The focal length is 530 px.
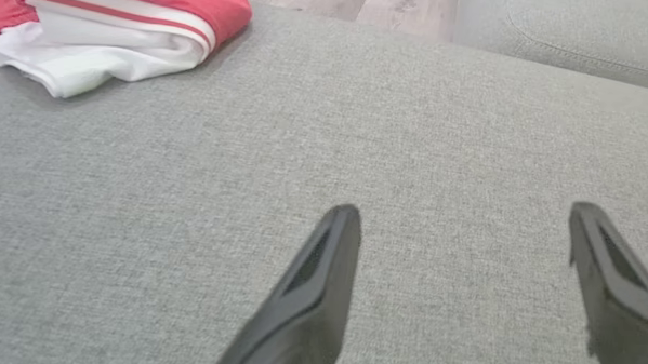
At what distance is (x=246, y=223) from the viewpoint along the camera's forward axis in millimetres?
235

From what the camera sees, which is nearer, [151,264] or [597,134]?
[151,264]

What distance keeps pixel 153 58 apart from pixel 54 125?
6.4cm

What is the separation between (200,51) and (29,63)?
3.16 inches

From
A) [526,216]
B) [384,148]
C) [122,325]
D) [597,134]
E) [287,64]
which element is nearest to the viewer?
[122,325]

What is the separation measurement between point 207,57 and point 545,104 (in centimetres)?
22.1

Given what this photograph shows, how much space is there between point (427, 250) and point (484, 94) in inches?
6.32

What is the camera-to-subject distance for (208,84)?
322mm

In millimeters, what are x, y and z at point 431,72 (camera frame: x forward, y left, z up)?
(366, -74, 77)

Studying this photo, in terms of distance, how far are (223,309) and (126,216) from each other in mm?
62

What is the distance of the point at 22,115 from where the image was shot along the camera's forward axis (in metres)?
0.289

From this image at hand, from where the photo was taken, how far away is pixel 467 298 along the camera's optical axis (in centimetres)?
20.6

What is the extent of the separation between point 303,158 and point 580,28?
48.2 centimetres

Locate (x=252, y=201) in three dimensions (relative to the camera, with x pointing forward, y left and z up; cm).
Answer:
(24.4, 2.9, -0.8)

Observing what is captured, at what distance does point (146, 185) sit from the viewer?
0.823 ft

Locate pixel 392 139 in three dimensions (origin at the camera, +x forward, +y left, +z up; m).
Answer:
(0.287, -0.037, 0.023)

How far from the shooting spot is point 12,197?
24.3 centimetres

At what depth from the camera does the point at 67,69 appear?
0.970 ft

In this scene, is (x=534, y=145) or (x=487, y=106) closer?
(x=534, y=145)

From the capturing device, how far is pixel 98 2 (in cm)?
31.1

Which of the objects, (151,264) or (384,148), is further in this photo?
(384,148)

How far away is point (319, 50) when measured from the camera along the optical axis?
0.380 m

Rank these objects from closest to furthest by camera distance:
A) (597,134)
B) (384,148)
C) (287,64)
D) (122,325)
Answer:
(122,325)
(384,148)
(597,134)
(287,64)
